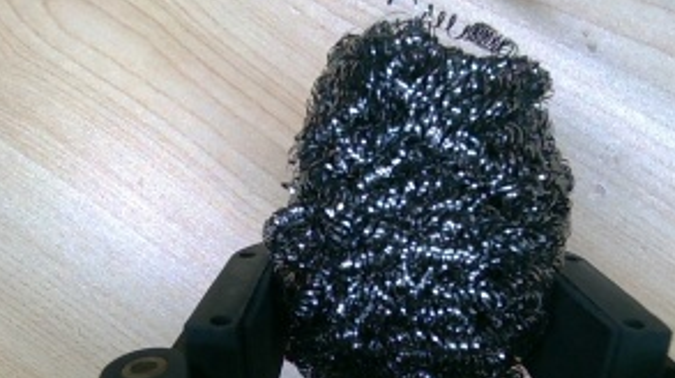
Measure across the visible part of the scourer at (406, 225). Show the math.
Real size ≈ 4.6 cm
Opposite edges: (289, 185), (553, 275)
Size in pixels = √((553 - 289)² + (275 - 185)²) = 279 px
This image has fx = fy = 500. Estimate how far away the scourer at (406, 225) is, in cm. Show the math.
Distance = focal length × real size / size in pixels = 500 × 4.6 / 279 = 8.2 cm
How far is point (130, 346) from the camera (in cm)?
16.4
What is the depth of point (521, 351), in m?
0.082
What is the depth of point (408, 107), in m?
0.074
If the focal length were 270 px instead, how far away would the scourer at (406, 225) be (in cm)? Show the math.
Distance = focal length × real size / size in pixels = 270 × 4.6 / 279 = 4.5 cm
